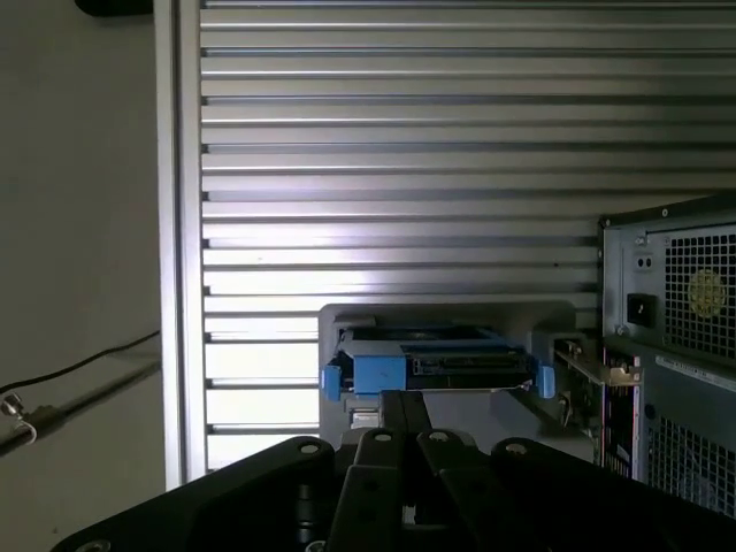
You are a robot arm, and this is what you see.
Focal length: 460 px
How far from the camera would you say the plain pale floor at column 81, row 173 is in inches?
42.5 in.

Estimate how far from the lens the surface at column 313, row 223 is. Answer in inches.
15.0 in.

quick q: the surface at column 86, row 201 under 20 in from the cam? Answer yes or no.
No.

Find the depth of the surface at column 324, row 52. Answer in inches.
14.8 in.

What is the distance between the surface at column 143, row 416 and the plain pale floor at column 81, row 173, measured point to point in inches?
23.9 in.

